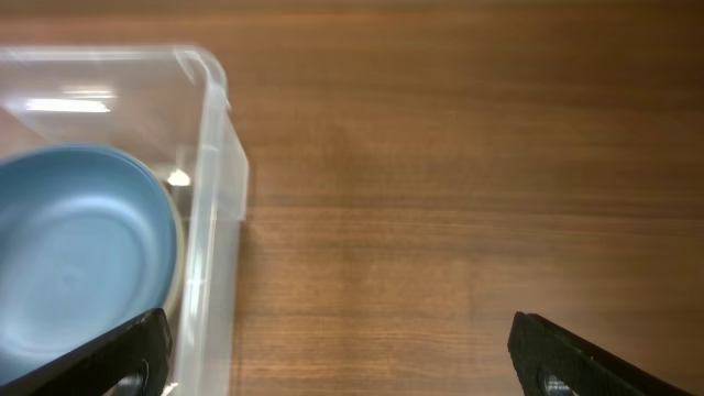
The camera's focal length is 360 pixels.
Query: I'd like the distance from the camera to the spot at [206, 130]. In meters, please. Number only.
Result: 0.225
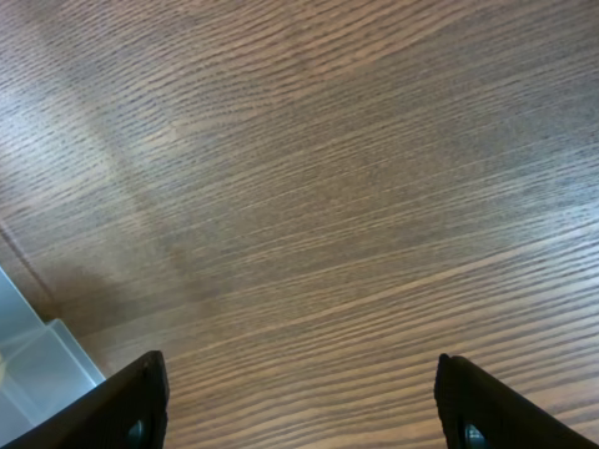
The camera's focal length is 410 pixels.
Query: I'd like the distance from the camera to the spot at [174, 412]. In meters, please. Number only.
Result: 0.286
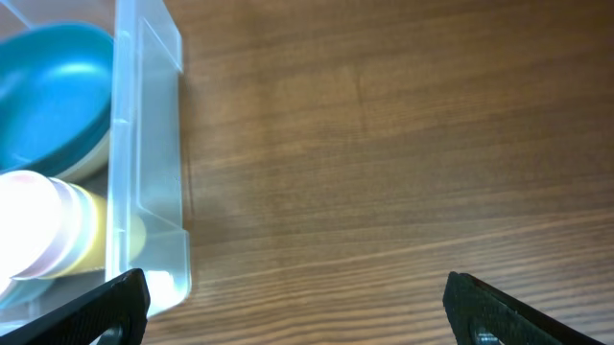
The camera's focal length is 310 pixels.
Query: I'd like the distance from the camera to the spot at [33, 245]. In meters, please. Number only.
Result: 0.207
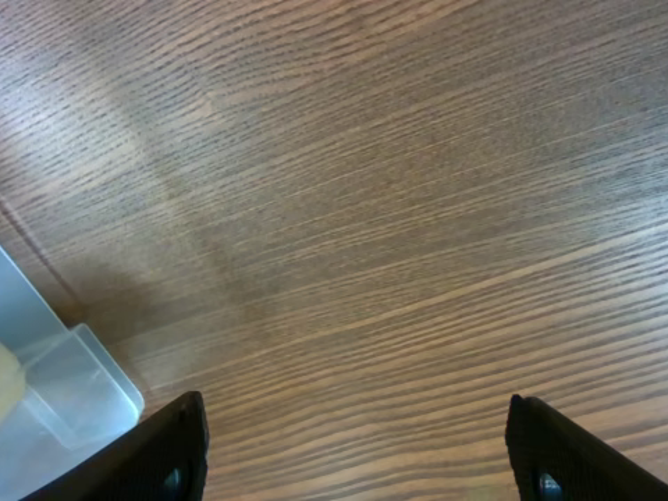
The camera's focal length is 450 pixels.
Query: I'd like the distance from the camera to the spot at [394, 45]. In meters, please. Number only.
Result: 0.182
